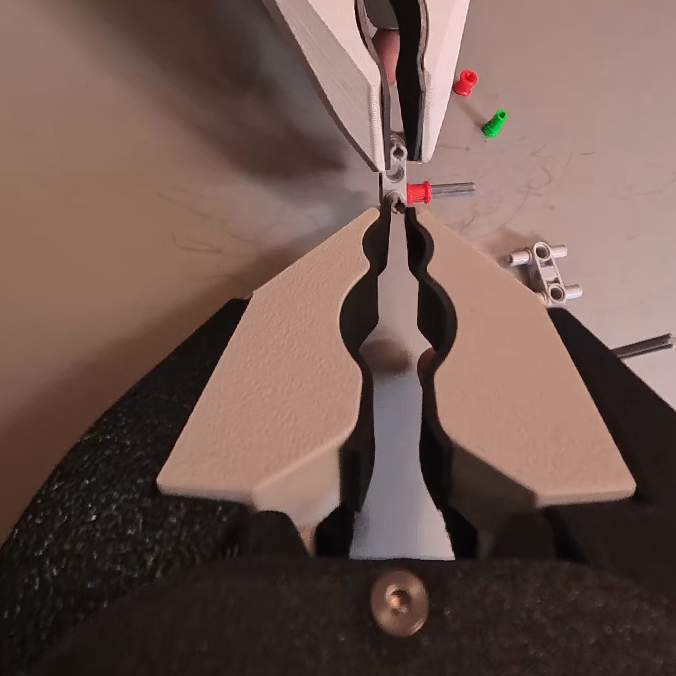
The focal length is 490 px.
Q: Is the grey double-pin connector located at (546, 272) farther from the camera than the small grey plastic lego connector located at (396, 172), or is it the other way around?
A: grey double-pin connector
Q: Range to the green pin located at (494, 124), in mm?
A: 178
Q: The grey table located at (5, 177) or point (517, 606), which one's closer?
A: point (517, 606)
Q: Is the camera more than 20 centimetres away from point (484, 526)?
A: no
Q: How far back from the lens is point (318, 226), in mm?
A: 166
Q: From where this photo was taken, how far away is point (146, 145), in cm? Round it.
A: 16
